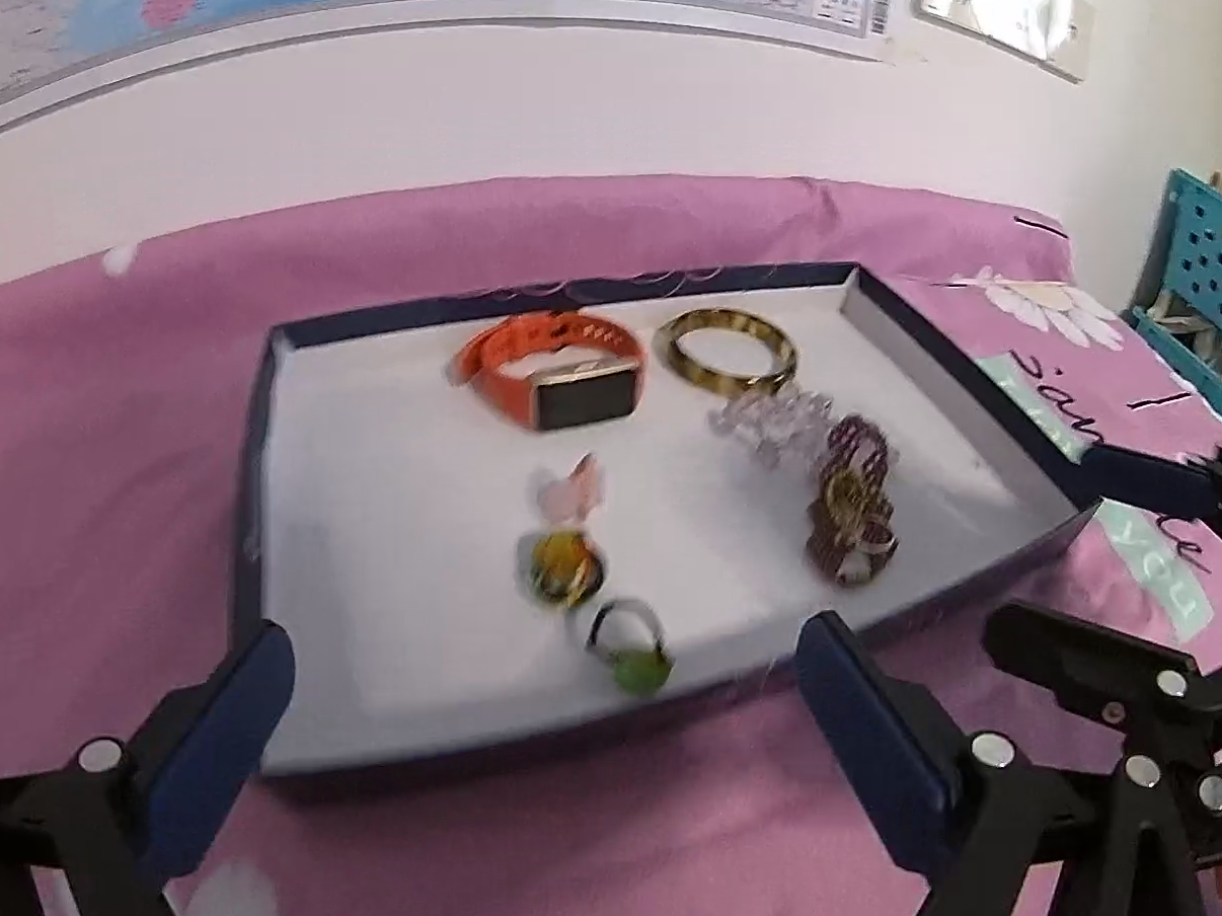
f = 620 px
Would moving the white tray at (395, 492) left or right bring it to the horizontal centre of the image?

right

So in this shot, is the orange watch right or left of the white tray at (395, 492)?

right

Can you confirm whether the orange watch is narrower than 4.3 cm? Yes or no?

No.

